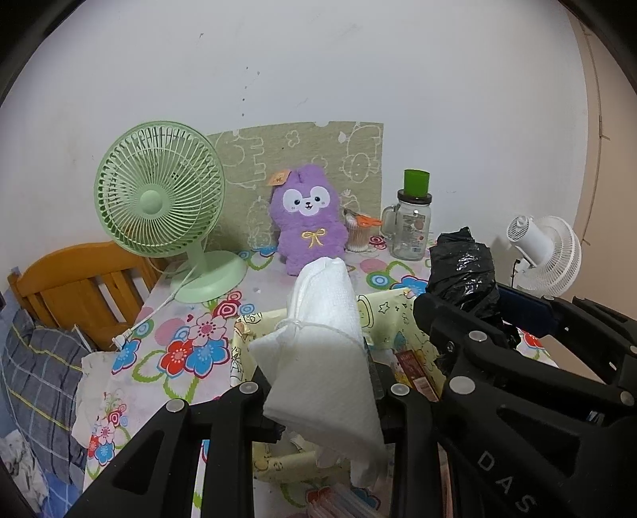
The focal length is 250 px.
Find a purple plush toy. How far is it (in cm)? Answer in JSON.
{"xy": [303, 205], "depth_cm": 44.7}
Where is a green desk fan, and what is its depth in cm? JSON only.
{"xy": [160, 182], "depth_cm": 25.9}
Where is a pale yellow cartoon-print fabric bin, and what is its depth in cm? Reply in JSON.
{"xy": [385, 312], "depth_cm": 27.3}
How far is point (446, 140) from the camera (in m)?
0.49
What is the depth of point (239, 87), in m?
0.37
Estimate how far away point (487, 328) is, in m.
0.08
